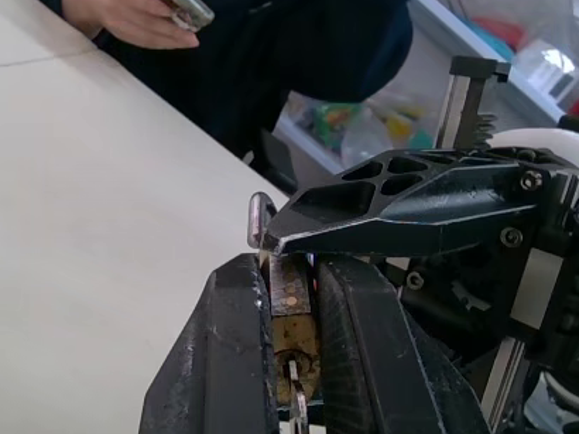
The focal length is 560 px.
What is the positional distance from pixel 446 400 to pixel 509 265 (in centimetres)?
7.8

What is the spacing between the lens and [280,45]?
2.567ft

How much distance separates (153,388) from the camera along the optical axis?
0.067 metres

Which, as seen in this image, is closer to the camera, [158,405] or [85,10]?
[158,405]

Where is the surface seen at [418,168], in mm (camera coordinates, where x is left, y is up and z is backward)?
(-26, 10, -119)

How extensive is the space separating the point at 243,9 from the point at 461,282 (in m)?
0.704

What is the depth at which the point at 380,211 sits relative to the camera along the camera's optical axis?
0.326 ft

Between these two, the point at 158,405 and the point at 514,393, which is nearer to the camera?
the point at 158,405

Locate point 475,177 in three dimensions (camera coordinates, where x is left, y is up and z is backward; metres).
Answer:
(-0.038, 0.008, -0.120)

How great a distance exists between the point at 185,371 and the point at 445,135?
0.330 feet

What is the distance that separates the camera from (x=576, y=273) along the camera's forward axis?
128mm

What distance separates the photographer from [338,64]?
73.8 centimetres

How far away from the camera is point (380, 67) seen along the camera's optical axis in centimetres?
73.6

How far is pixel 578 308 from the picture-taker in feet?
0.427

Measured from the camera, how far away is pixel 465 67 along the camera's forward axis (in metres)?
0.140

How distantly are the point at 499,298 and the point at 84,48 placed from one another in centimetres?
55.8

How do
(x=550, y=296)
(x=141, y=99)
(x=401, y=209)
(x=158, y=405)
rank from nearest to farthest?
1. (x=158, y=405)
2. (x=401, y=209)
3. (x=550, y=296)
4. (x=141, y=99)
